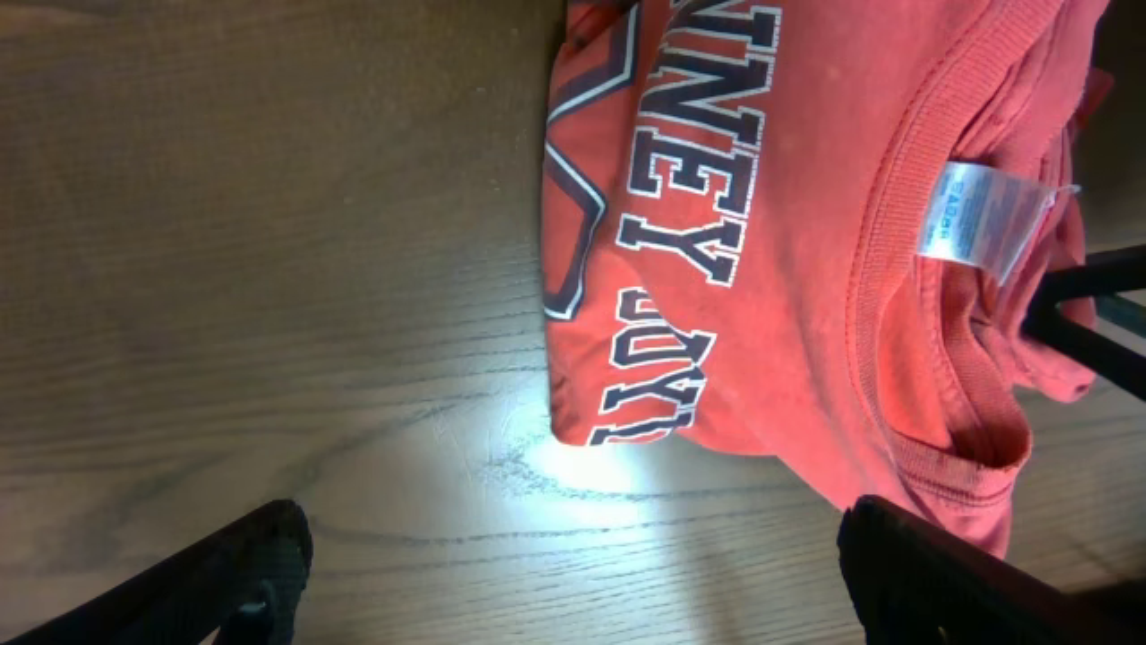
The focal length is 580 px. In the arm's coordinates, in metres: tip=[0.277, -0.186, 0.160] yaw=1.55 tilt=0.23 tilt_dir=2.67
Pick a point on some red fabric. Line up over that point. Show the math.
Red fabric: at (837, 355)
Going straight down, the gripper lands at: (536, 305)
Gap right in the picture ≈ 0.093 m
Gap up in the picture ≈ 0.001 m
Picture right, in the arm's axes = (cos(yaw), sin(yaw)) = (cos(1.55), sin(1.55)) = (0.021, 1.000)
Picture up, in the arm's axes = (-sin(yaw), cos(yaw)) = (-1.000, 0.021)
Move = gap right × picture right + gap up × picture up = 0.093 × (0.021, 1.000) + 0.001 × (-1.000, 0.021) = (0.001, 0.093) m
New position = tip + move = (0.277, -0.186) + (0.001, 0.093) = (0.278, -0.093) m
Length of the move = √(0.001² + 0.093²) = 0.093 m
Lined up before the move (within 0.02 m)? 0.093 ≥ 0.02, so no
